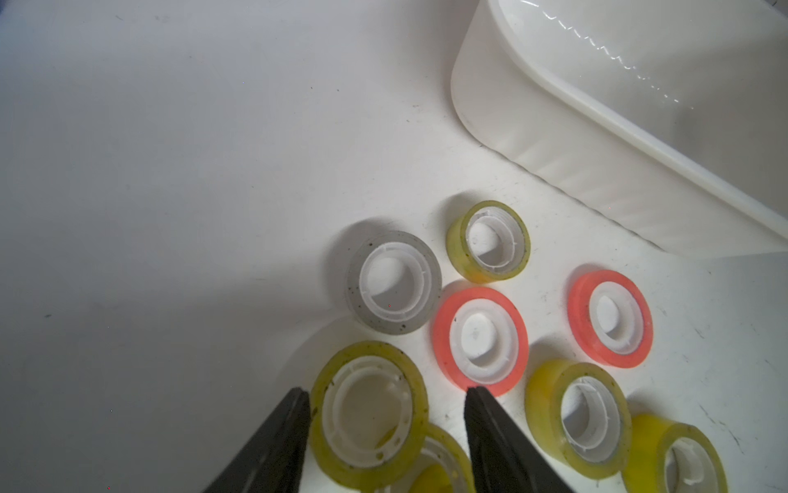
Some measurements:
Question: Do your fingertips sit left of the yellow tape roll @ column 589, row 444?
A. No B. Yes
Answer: B

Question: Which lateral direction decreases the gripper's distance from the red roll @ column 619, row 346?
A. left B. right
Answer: B

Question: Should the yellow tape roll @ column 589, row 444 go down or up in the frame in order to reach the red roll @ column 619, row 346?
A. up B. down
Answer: A

